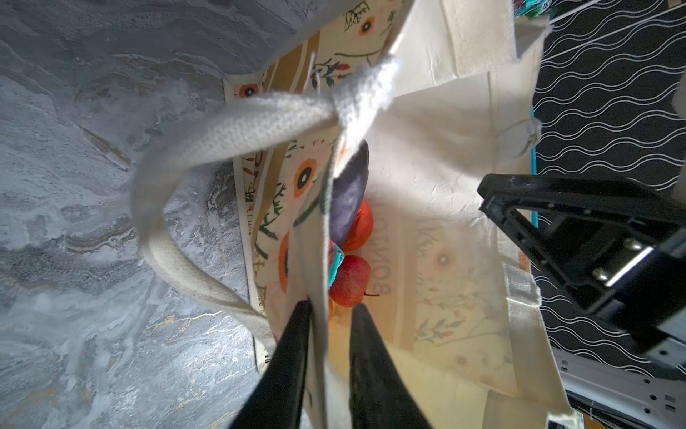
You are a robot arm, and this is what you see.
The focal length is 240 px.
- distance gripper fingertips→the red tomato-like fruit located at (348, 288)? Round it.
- ~20 centimetres
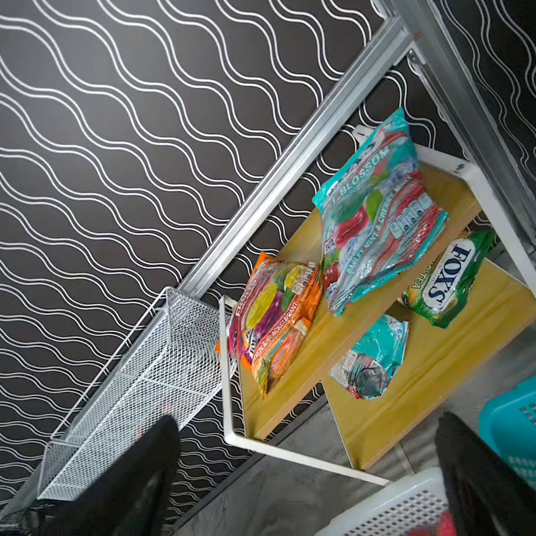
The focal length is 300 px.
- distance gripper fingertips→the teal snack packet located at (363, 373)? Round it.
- ~33 centimetres
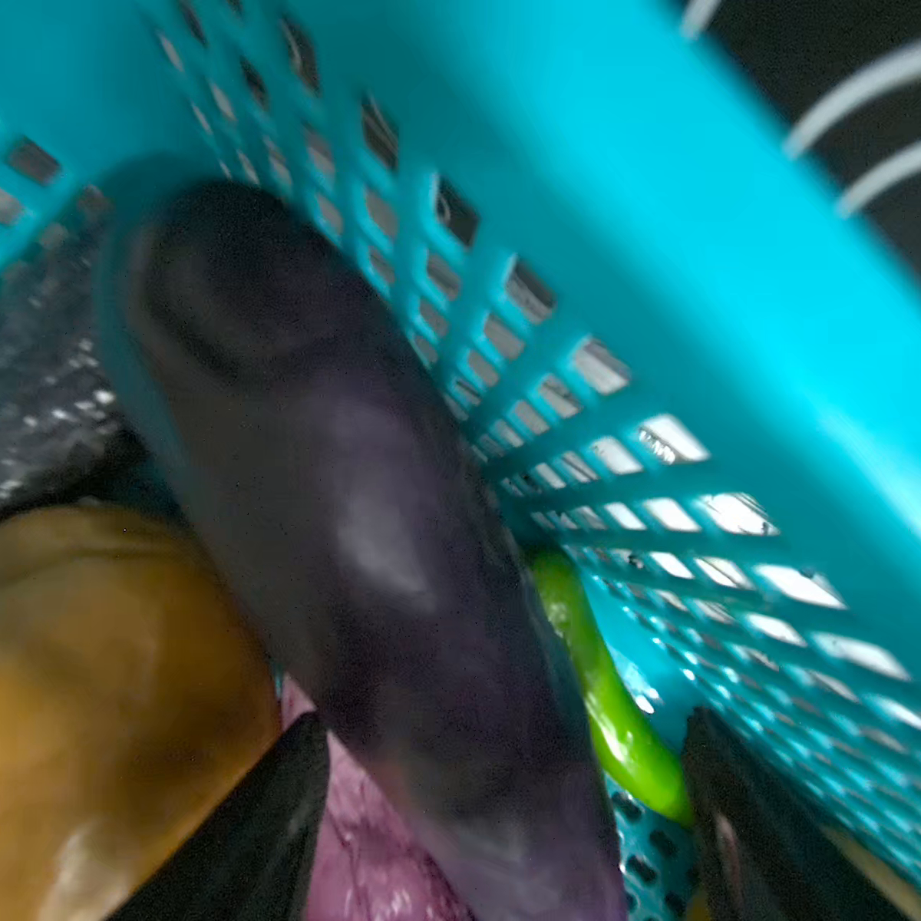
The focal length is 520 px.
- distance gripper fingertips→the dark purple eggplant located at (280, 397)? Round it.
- ~7 centimetres
